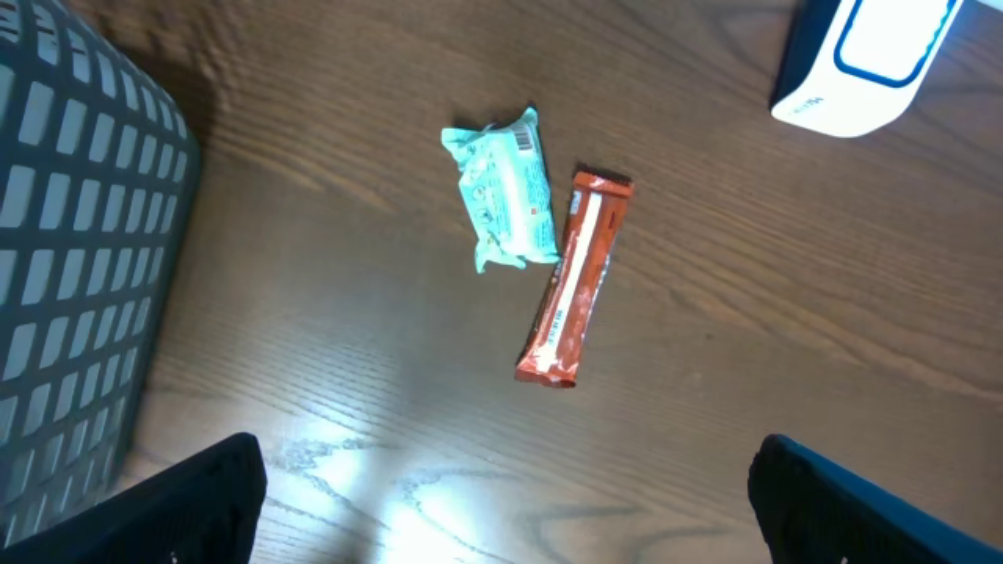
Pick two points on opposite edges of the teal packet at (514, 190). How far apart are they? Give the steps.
Real size ≈ 6.8 cm
Edges: (462, 200), (547, 184)
Size in pixels = √((547 − 462)² + (200 − 184)²) = 86 px
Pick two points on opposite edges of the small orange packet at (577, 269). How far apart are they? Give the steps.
Real size ≈ 18.0 cm
Edges: (543, 385), (604, 179)
Size in pixels = √((604 − 543)² + (385 − 179)²) = 215 px
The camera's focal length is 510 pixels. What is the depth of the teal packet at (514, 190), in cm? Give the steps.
Distance = focal length × real size / size in pixels = 510 × 6.8 / 86 = 40.3 cm
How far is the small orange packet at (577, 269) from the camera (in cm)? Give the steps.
Distance = focal length × real size / size in pixels = 510 × 18.0 / 215 = 42.7 cm
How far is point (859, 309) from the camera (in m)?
0.466
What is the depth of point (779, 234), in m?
0.454
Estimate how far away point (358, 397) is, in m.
0.422
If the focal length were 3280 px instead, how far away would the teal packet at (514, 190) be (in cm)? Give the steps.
Distance = focal length × real size / size in pixels = 3280 × 6.8 / 86 = 259.3 cm
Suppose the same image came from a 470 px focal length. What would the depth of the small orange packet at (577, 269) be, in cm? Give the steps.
Distance = focal length × real size / size in pixels = 470 × 18.0 / 215 = 39.3 cm
